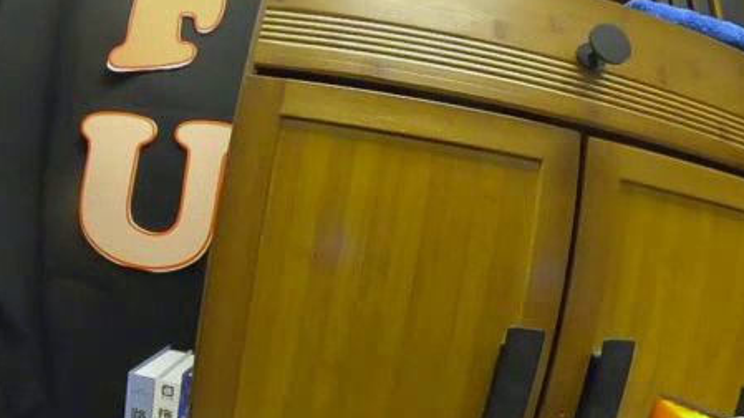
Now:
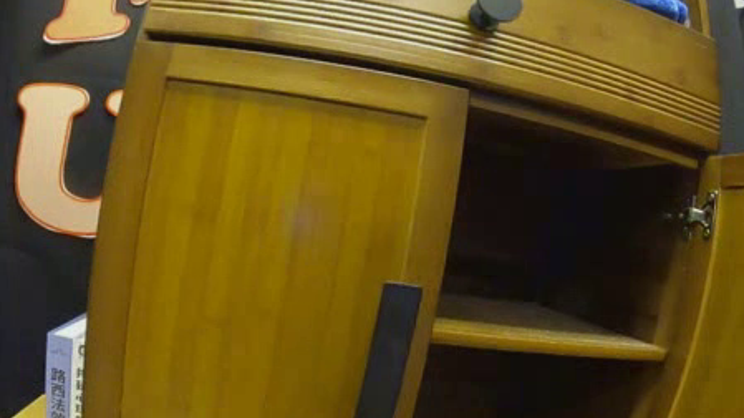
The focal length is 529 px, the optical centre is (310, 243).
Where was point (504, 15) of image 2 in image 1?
[615, 57]
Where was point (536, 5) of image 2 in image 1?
[638, 45]
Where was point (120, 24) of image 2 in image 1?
[186, 52]
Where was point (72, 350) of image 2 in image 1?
[153, 390]
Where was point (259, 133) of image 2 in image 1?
[378, 175]
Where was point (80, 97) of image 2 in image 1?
[147, 127]
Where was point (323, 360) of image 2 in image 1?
[440, 404]
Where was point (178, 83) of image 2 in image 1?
[293, 122]
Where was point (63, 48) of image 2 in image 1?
[129, 77]
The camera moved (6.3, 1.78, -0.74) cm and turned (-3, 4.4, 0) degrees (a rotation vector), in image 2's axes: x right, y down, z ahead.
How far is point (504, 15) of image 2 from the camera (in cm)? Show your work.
Match in image 1: (615, 57)
Lens distortion: too large to triangulate
Depth ≈ 37.7 cm
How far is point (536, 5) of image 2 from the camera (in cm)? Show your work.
Match in image 1: (638, 45)
Lens distortion: too large to triangulate
Depth ≈ 41.5 cm
